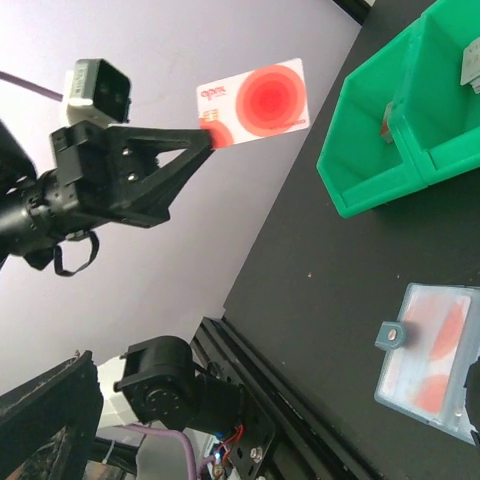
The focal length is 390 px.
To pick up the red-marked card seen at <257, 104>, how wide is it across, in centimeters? 5.0 centimeters
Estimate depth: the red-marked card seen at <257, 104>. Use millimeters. 284 millimeters
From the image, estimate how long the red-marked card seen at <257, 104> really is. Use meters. 0.080 meters
